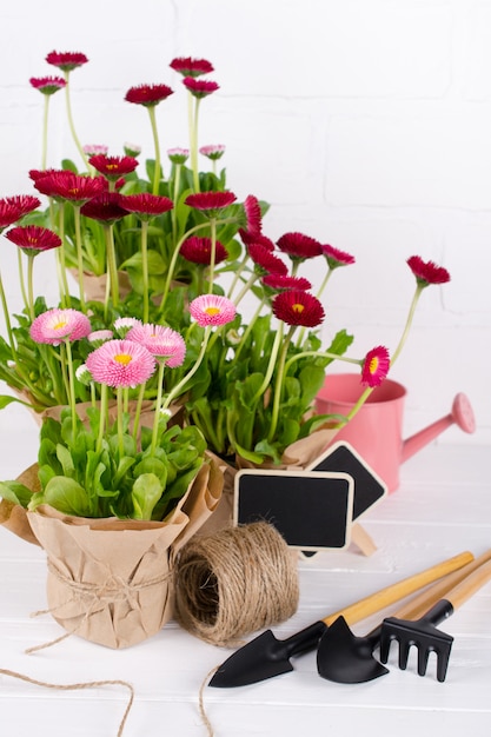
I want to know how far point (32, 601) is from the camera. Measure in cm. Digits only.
100.7
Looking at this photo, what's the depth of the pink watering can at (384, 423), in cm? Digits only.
117.0
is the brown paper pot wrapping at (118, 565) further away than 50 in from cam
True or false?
false
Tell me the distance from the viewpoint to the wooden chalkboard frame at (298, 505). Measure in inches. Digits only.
40.0
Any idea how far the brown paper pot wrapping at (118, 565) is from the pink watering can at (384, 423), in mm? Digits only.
326
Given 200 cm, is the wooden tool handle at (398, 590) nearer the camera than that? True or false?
true
